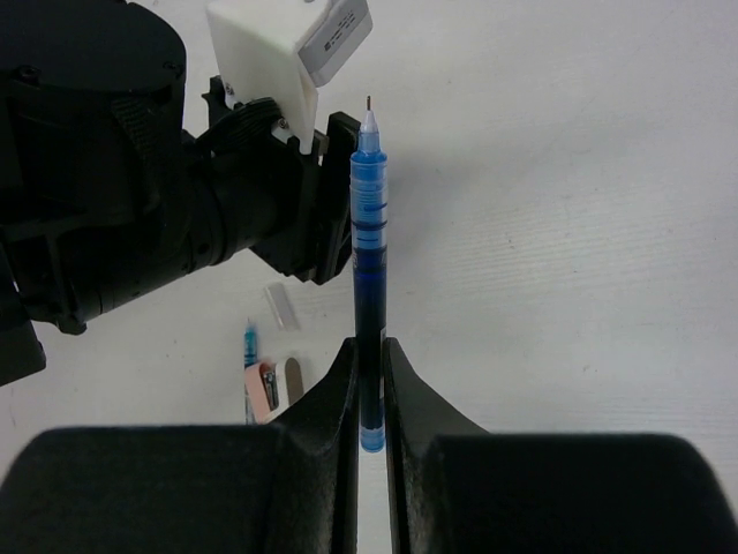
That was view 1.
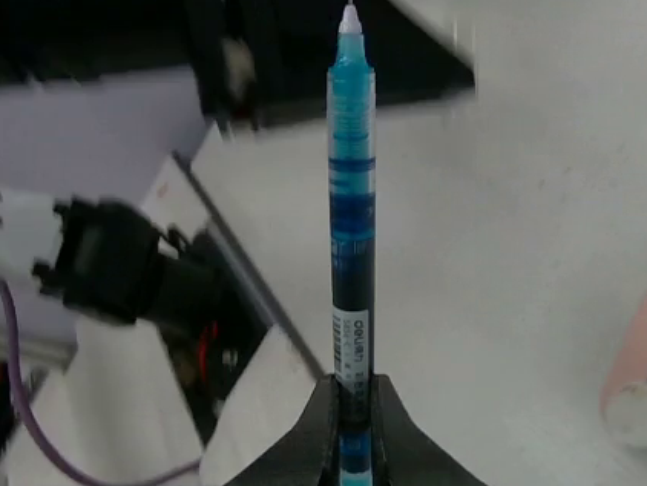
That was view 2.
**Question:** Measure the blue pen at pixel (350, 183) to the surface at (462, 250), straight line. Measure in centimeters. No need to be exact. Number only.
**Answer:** 23

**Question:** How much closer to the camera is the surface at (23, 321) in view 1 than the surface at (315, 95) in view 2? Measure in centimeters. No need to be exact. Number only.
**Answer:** 5

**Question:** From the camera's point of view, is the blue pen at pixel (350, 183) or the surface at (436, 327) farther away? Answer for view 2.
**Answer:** surface at (436, 327)

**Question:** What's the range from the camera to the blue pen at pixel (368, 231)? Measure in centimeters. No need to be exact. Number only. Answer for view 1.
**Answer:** 12

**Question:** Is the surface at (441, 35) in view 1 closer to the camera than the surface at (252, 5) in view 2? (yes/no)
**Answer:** no

